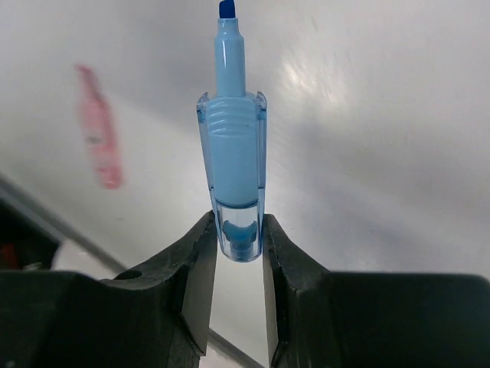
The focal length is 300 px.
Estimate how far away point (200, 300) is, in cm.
9.7
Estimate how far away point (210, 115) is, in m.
0.11
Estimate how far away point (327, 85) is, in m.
0.22
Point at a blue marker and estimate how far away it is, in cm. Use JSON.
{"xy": [232, 118], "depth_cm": 10.9}
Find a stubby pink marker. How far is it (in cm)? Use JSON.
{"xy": [97, 122], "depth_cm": 28.6}
